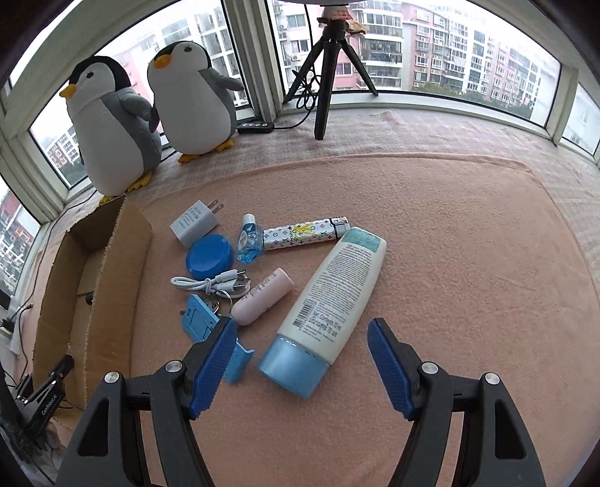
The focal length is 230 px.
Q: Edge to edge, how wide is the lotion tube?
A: Roughly 45 mm
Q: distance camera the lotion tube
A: Roughly 157 mm
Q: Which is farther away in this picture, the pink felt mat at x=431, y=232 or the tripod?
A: The tripod
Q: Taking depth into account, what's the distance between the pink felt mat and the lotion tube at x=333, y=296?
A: Roughly 129 mm
